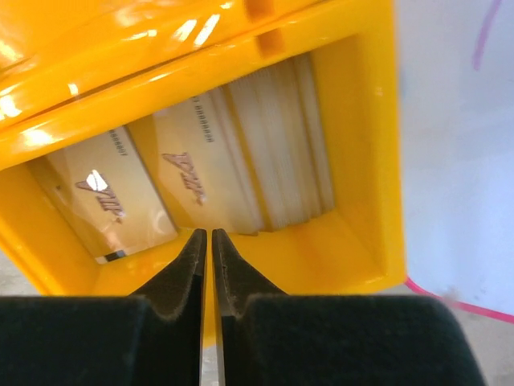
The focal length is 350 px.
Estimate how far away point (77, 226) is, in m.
0.199
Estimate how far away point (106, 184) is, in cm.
18.7
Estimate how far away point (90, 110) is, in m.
0.094
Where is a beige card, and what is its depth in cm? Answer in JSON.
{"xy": [91, 176], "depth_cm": 18.4}
